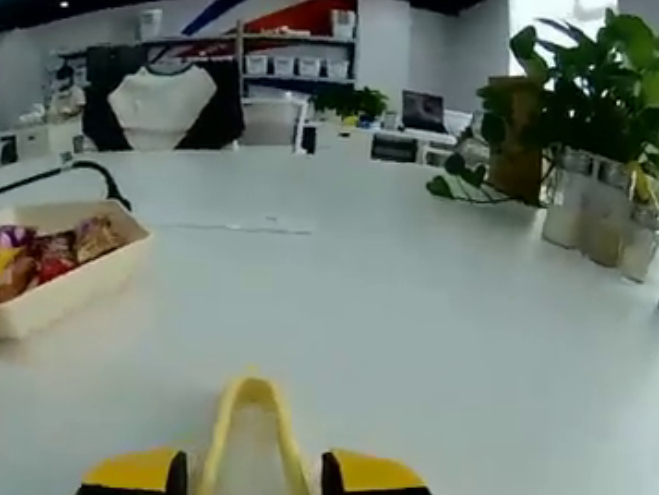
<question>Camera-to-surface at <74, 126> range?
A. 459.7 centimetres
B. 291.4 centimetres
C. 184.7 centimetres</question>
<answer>B.</answer>
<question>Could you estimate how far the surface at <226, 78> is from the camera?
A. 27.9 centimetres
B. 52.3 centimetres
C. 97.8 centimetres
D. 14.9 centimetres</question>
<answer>C.</answer>
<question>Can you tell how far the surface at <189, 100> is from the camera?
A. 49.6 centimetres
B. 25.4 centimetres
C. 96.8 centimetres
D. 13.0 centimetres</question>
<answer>C.</answer>
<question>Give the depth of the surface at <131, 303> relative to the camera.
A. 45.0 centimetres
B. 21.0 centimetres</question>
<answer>B.</answer>
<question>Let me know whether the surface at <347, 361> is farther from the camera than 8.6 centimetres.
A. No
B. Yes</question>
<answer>B.</answer>
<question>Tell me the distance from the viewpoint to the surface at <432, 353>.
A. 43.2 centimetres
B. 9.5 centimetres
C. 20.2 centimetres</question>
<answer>C.</answer>
